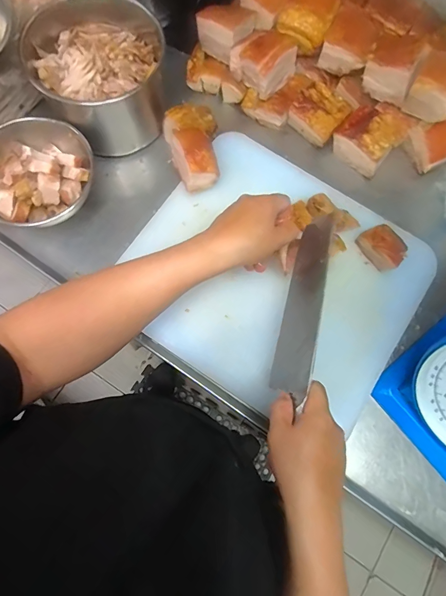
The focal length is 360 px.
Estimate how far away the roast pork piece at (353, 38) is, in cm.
57.0
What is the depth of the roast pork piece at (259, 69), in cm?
56.6
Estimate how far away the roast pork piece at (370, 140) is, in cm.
59.2
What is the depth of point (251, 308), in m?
0.511
